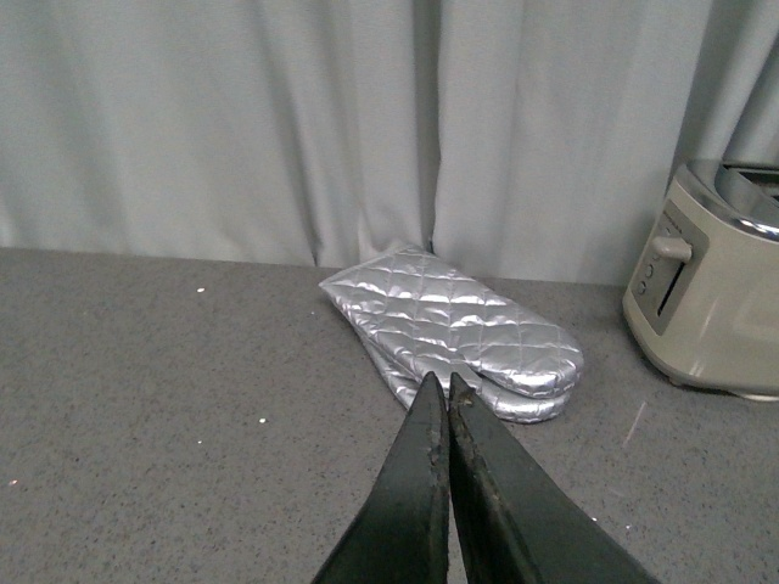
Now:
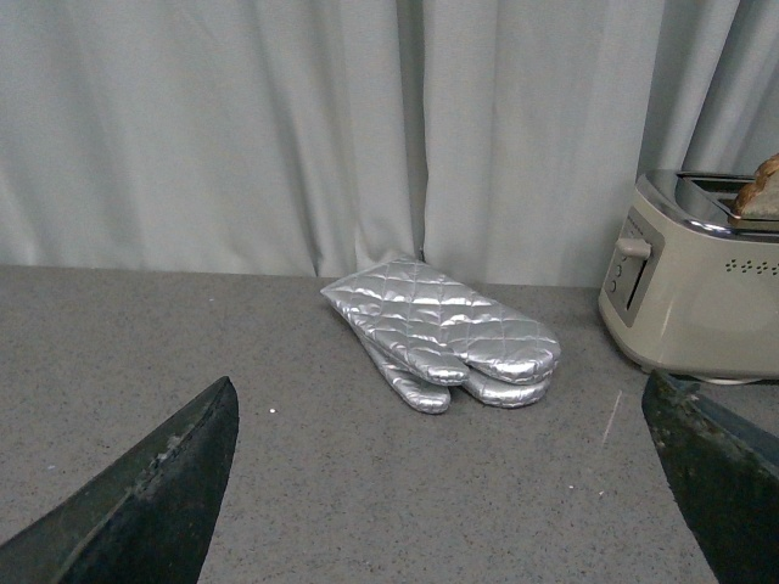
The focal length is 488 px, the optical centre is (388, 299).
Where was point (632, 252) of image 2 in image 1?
[670, 253]
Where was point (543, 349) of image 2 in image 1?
[565, 359]
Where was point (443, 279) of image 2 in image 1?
[454, 274]
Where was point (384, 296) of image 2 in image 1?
[388, 291]
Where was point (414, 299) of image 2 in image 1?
[421, 296]
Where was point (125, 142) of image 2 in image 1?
[106, 115]
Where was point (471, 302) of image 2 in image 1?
[484, 301]
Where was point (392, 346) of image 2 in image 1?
[397, 351]
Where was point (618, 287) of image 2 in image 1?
[649, 290]
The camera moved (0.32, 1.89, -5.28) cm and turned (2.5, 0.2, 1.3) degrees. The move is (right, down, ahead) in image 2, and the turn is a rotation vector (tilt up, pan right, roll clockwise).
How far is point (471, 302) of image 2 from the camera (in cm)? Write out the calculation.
Match in image 1: (484, 301)
Lens distortion: small
With the camera's turn undone = (484, 301) rotated by (-2.5, -0.2, -1.3) degrees = (483, 320)
Shift in y = 320 − 302 = 18 px
Pixels from centre = 320 − 299 = 21 px
Depth = (focal length × move down − pixels from centre × move ahead) ÷ shift = (488 × 1.89 − 21 × (-5.28)) ÷ 18 = (922.32 − (-110.88)) ÷ 18 = 1033.2 ÷ 18 = 57.4 cm
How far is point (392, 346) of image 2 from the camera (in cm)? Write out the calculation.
Match in image 1: (397, 351)
Lens distortion: small
With the camera's turn undone = (397, 351) rotated by (-2.5, -0.2, -1.3) degrees = (397, 372)
Shift in y = 372 − 346 = 26 px
Pixels from centre = 372 − 299 = 73 px
Depth = (focal length × move down − pixels from centre × move ahead) ÷ shift = (488 × 1.89 − 73 × (-5.28)) ÷ 26 = (922.32 − (-385.44)) ÷ 26 = 1307.76 ÷ 26 = 50.3 cm
